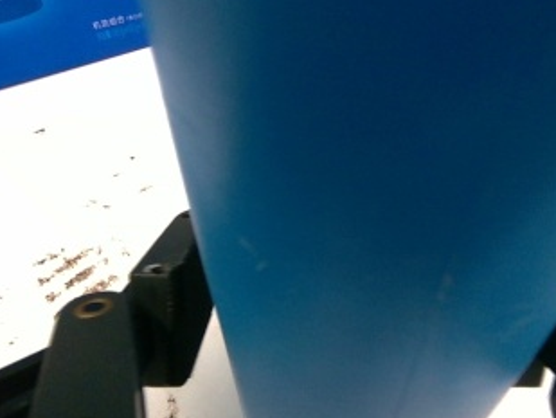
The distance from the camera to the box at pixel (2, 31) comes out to 28.5 cm.
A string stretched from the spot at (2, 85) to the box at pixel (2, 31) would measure 4.0 cm.
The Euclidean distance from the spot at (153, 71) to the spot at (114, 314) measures 29.3 cm.
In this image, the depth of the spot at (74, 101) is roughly 29.1 cm.
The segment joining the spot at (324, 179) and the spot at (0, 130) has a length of 30.1 cm.
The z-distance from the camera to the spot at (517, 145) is 3.5 cm.
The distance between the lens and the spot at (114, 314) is 6.9 cm.
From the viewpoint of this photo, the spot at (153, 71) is 32.1 cm away.
